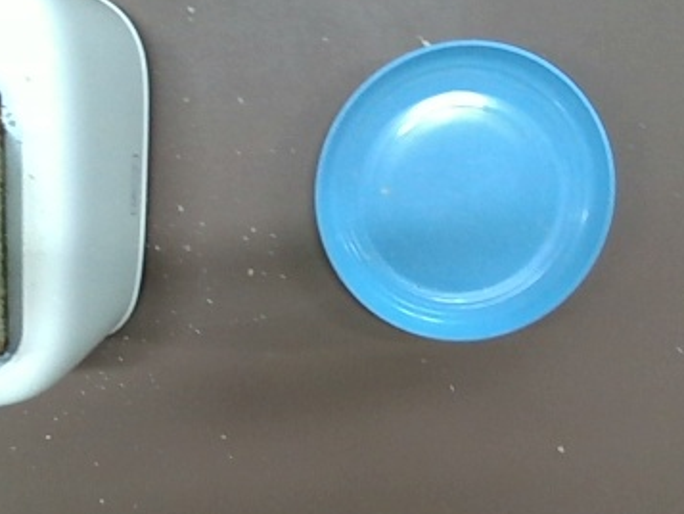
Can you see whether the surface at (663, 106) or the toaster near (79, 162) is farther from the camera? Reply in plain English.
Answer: The surface at (663, 106), I'd say.
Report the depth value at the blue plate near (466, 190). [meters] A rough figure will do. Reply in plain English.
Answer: It's roughly 0.51 m from the lens.
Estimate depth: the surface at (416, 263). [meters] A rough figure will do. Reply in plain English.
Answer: Somewhere near 0.52 m.
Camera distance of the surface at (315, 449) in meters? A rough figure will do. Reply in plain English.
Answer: Somewhere near 0.55 m.
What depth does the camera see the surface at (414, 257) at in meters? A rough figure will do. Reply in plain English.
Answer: Estimated at 0.52 m.
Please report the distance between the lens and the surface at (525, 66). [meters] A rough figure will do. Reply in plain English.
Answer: Looks like 0.49 m.
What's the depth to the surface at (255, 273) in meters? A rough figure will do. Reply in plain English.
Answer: Looks like 0.53 m.
